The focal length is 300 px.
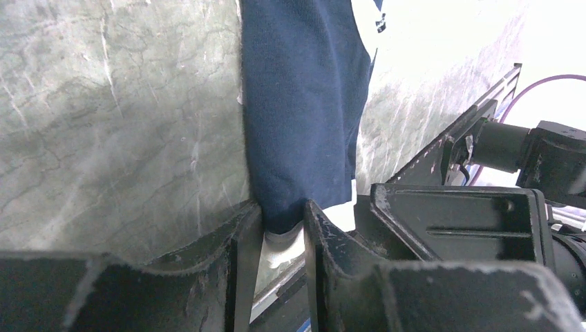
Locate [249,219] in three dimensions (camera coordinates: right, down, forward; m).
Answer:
(-0.016, 0.020, 0.114)

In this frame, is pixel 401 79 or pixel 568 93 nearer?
pixel 401 79

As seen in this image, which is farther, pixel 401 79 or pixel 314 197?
pixel 401 79

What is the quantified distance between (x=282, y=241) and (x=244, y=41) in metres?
0.100

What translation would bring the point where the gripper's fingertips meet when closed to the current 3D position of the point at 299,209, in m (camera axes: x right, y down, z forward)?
(0.010, 0.004, 0.003)

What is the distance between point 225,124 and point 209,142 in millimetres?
10

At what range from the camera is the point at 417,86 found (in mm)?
251

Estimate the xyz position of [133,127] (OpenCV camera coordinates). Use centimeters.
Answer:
(-5.2, -1.3, 9.7)

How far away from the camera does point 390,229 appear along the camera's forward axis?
0.158 meters

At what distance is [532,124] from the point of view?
60.0 cm

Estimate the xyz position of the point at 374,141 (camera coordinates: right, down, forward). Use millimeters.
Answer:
(62, -20, 225)

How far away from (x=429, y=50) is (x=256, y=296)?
0.232 metres

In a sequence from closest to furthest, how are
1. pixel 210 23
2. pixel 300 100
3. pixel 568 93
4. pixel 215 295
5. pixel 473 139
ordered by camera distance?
pixel 215 295 < pixel 210 23 < pixel 300 100 < pixel 473 139 < pixel 568 93

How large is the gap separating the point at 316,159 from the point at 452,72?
23.8 cm

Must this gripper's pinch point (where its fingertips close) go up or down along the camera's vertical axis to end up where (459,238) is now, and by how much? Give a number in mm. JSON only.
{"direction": "down", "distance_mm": 20}

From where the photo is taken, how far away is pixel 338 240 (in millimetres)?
91

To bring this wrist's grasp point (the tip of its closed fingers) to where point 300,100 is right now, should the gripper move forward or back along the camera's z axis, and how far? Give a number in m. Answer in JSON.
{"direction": "back", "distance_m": 0.018}

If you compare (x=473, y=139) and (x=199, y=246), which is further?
(x=473, y=139)

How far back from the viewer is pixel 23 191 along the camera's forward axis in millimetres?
81

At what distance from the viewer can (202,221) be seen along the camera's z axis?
0.425 ft

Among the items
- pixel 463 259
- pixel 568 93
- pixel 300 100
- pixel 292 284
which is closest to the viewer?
pixel 300 100

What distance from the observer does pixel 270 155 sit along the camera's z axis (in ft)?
0.439

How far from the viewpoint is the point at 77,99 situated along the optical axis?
84 mm

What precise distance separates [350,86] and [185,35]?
0.091 meters

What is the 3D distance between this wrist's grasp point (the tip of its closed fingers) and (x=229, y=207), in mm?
26

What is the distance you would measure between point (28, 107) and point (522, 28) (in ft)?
2.131

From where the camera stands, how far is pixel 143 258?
11.4 cm
